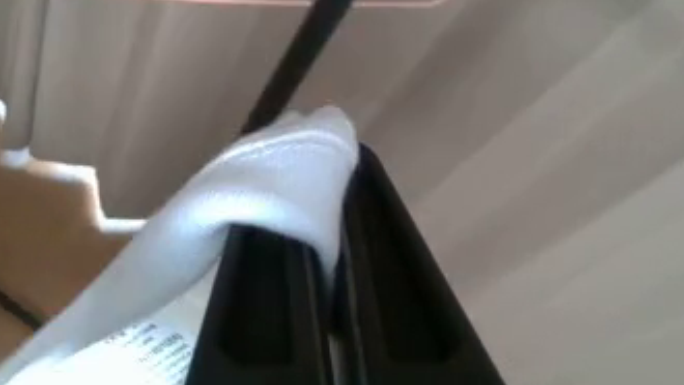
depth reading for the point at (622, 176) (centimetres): 80.6
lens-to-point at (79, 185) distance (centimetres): 136.6
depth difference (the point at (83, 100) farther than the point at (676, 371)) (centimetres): 24.4
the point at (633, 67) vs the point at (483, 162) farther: point at (483, 162)
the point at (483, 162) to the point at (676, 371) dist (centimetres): 38.8
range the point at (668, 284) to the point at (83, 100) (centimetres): 97.7
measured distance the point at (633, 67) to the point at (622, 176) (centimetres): 14.2
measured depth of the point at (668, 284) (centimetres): 87.0
